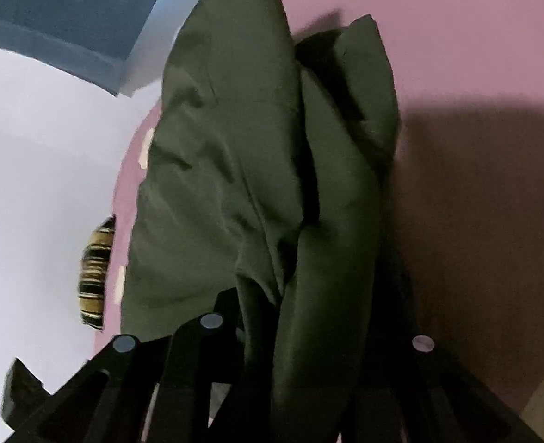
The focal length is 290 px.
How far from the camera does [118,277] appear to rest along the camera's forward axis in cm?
65.4

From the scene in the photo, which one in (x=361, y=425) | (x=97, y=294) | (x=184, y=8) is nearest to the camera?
(x=361, y=425)

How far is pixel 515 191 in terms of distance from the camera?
7.3 cm

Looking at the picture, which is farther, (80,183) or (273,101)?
(80,183)

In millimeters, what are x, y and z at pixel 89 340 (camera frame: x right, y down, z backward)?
(-826, 558, -1029)

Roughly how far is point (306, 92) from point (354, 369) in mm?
103

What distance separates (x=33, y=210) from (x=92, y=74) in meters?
0.77

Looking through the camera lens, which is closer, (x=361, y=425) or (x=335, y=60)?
(x=361, y=425)

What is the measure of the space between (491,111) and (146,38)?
906 millimetres

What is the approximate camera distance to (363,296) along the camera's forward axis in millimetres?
79

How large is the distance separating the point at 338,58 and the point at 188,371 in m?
0.16

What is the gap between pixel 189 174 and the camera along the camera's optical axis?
0.500 feet

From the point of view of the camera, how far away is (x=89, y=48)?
0.56m

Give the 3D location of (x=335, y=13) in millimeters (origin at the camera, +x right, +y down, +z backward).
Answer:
(49, -157, -173)

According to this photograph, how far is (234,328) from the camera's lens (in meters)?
0.09

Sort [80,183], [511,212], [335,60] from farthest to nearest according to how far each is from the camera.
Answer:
[80,183] → [335,60] → [511,212]

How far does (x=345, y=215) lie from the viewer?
3.72 inches

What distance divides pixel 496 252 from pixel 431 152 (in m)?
0.05

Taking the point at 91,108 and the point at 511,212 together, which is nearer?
the point at 511,212

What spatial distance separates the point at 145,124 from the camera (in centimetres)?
72.6

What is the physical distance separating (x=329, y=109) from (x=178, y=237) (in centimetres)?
11.2

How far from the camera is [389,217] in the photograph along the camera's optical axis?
117mm

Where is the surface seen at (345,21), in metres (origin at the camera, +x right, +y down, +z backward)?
(0.052, -0.141, -0.163)
